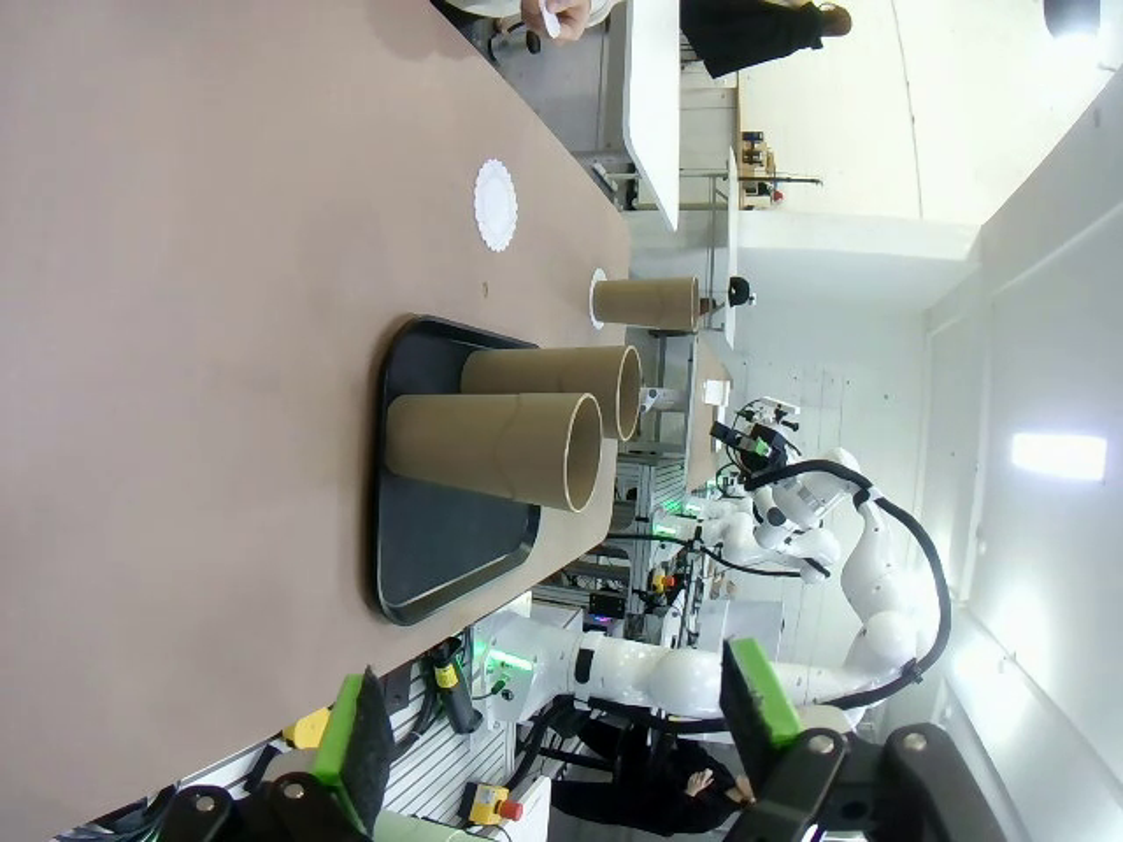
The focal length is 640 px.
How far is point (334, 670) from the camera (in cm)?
45.0
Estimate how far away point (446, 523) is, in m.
0.598
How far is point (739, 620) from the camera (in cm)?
248.8
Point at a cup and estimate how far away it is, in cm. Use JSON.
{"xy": [529, 448], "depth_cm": 42.7}
